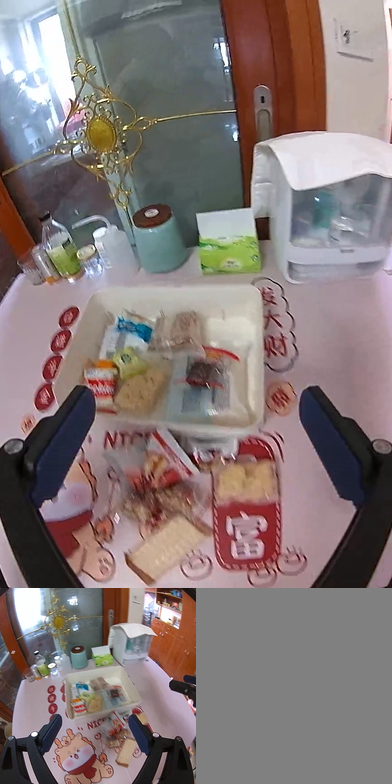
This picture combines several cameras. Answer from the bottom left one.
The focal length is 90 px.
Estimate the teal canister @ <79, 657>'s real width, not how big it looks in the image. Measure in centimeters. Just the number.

10.2

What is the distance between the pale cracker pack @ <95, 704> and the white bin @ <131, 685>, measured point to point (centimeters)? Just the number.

19.4

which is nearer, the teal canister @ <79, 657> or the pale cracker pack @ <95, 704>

pale cracker pack

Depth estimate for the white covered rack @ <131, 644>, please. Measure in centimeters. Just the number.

49.8

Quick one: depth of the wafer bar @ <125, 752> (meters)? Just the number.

0.292

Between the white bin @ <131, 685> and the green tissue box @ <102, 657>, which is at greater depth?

green tissue box

